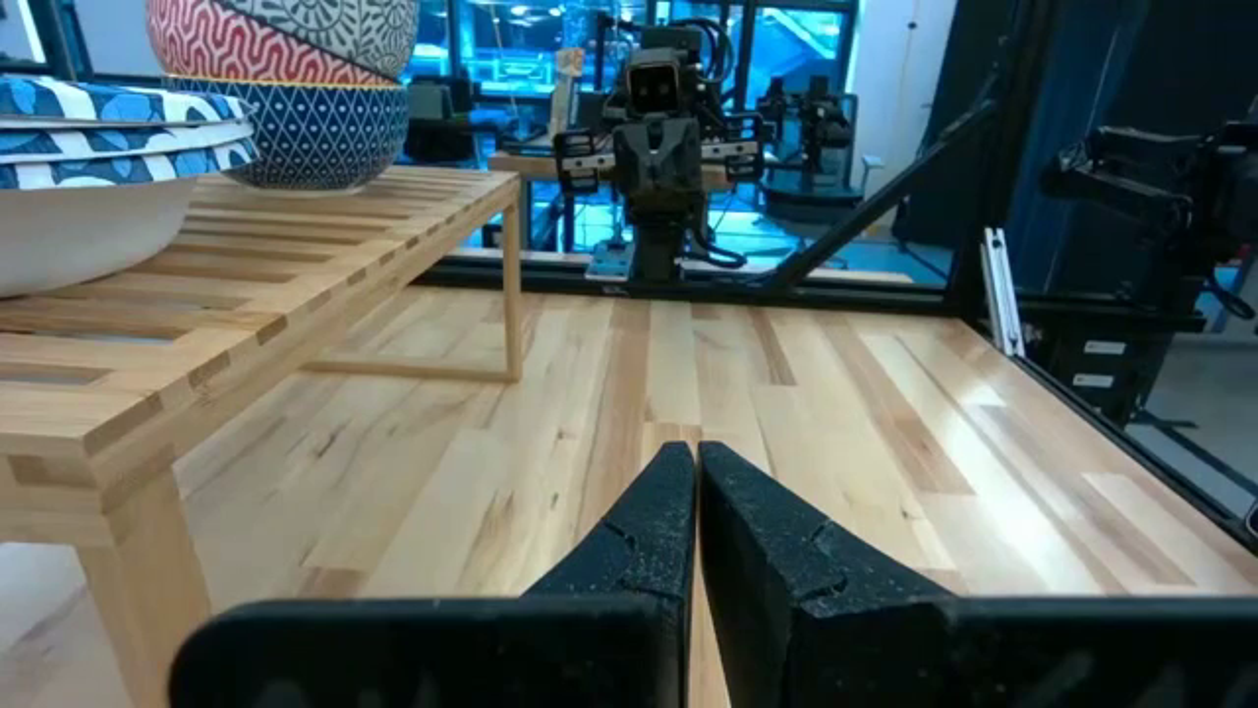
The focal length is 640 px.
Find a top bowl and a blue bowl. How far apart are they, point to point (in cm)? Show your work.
Top bowl: at (360, 30), depth ≈ 30.2 cm
Blue bowl: at (329, 136), depth ≈ 31.8 cm
Gap in the image plane ≈ 5.1 cm
Depth gap = 31.8 - 30.2 = 1.6 cm
Straight-line distance = sqrt(gap in the image plane^2 + depth gap^2) = sqrt(5.1^2 + 1.6^2) = 5.3 cm
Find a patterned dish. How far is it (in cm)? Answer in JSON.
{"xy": [211, 42], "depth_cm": 28.5}
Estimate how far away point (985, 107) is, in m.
0.66
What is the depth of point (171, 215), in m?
0.21
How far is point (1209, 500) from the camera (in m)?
0.42
